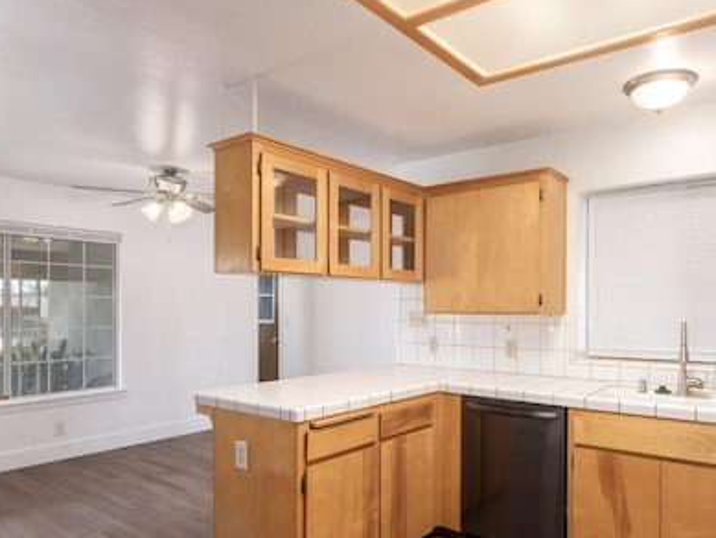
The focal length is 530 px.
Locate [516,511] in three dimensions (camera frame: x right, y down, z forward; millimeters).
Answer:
(816, 1243, 2593)

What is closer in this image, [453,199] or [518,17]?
[518,17]

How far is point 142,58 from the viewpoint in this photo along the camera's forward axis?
246cm

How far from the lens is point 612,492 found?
2.27 m

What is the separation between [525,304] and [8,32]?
8.61ft

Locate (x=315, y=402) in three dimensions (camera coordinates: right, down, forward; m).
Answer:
(-0.17, 0.58, 2.31)

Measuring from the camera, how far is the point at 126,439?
205 inches

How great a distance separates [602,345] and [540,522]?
111 centimetres

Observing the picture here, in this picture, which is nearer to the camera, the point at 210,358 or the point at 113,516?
the point at 113,516

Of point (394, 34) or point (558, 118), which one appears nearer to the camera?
point (394, 34)

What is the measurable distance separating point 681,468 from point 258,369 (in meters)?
5.12

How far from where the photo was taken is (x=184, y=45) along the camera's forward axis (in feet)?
7.59

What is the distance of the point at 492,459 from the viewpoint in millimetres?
2688

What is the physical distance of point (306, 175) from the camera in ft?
9.07

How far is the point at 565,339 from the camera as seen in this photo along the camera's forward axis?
3085 millimetres

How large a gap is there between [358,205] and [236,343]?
11.3 ft

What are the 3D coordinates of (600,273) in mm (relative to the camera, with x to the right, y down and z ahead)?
(1469, 29, 3058)

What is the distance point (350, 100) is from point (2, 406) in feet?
12.6

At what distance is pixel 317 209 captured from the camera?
2.82m

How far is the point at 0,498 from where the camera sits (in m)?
3.92

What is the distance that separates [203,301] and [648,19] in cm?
494

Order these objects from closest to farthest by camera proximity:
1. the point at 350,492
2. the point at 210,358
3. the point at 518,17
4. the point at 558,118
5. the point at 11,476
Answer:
1. the point at 518,17
2. the point at 350,492
3. the point at 558,118
4. the point at 11,476
5. the point at 210,358

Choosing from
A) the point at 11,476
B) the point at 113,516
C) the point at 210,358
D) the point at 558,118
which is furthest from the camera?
the point at 210,358
